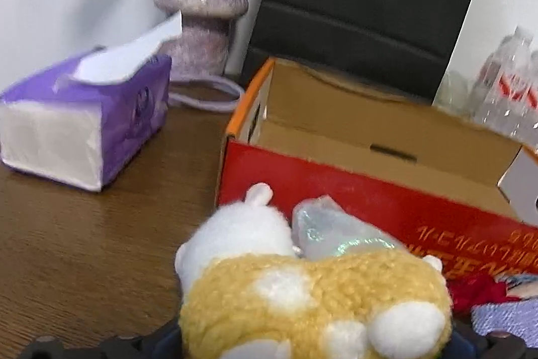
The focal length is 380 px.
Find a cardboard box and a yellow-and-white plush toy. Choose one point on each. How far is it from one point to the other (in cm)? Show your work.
Cardboard box: at (414, 196), depth ≈ 20.2 cm
Yellow-and-white plush toy: at (280, 332), depth ≈ 10.2 cm
Difference across the image ≈ 7.8 cm
Depth difference = 20.2 - 10.2 = 10.0 cm
Total distance = sqrt(difference across the image^2 + depth difference^2) = sqrt(7.8^2 + 10.0^2) = 12.7 cm
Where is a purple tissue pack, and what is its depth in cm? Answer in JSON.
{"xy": [73, 132], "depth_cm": 20.4}
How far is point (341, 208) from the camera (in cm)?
20.7
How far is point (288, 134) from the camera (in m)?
0.396
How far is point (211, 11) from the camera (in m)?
0.410
